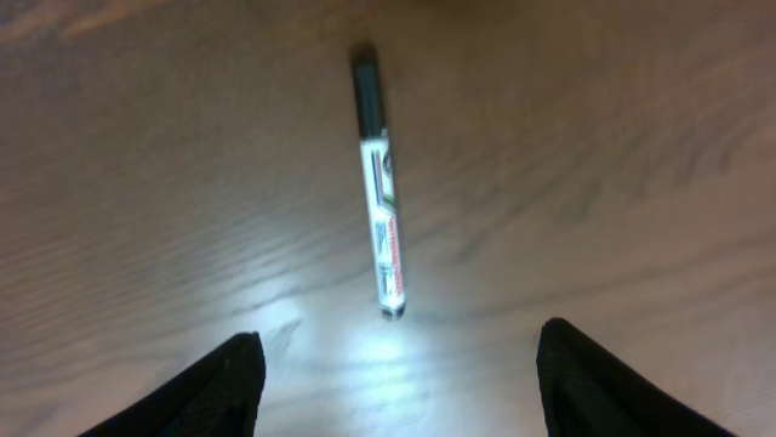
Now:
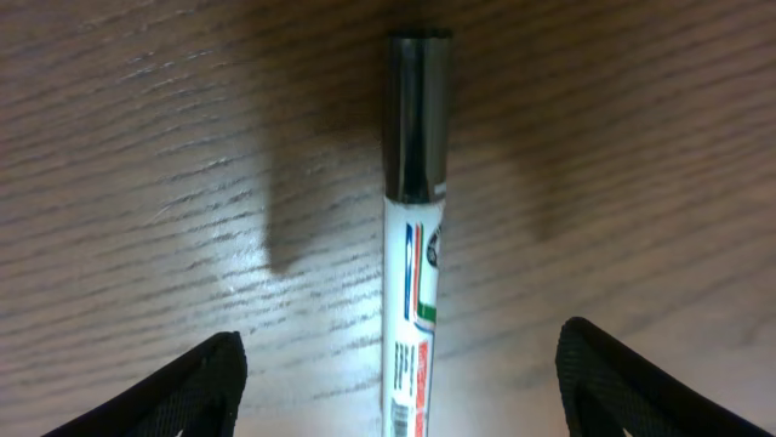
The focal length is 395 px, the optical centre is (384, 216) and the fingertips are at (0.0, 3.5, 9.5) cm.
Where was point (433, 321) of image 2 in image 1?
[394, 205]
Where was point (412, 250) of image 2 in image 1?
[375, 165]
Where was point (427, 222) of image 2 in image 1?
[381, 149]
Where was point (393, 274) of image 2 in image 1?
[368, 182]
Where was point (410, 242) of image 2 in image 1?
[373, 161]
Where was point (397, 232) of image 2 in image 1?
[367, 157]
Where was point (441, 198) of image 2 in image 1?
[386, 136]
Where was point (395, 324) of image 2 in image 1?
[373, 211]
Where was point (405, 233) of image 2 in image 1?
[371, 156]
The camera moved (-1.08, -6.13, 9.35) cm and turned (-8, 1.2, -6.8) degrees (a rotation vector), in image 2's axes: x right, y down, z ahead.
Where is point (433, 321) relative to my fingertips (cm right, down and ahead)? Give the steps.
In image 1: (394, 205)
Lens distortion: small
Corrected for the turn = (394, 205) rotated by (8, -1.2, 6.8) degrees = (390, 150)
Parallax in y = 150 - 321 = -171 px
Pixels from centre = 150 - 216 = -66 px
Depth = (focal length * move down - pixels from centre * move ahead) / parallax = (395 * (-6.13) - (-66) * 9.35) / (-171) = (-2421.35 - (-617.1)) / (-171) = -1804.25 / (-171) = 10.6 cm
Right of the camera = (x - centre x) * depth / focal length = (433 - 384) * 10.6 / 395 = 1.3 cm
Down from the camera = (y - centre y) * depth / focal length = (321 - 216) * 10.6 / 395 = 2.8 cm
From the fingertips = (right, down, depth) - fingertips = (1.3, 2.8, 10.6) - (0.0, 3.5, 9.5) = (1.3, -0.7, 1.1) cm
Would the fingertips close on that exact spot? maybe
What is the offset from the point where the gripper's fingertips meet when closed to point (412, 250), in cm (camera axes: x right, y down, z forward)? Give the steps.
In image 1: (375, 165)
Lens distortion: small
Corrected for the turn = (375, 165) rotated by (8, -1.2, 6.8) degrees = (376, 106)
Parallax in y = 106 - 250 = -144 px
Pixels from centre = 106 - 216 = -110 px
Depth = (focal length * move down - pixels from centre * move ahead) / parallax = (395 * (-6.13) - (-110) * 9.35) / (-144) = (-2421.35 - (-1028.5)) / (-144) = -1392.85 / (-144) = 9.7 cm
Right of the camera = (x - centre x) * depth / focal length = (412 - 384) * 9.7 / 395 = 0.7 cm
Down from the camera = (y - centre y) * depth / focal length = (250 - 216) * 9.7 / 395 = 0.8 cm
From the fingertips = (right, down, depth) - fingertips = (0.7, 0.8, 9.7) - (0.0, 3.5, 9.5) = (0.7, -2.7, 0.2) cm
Would the fingertips close on that exact spot? no
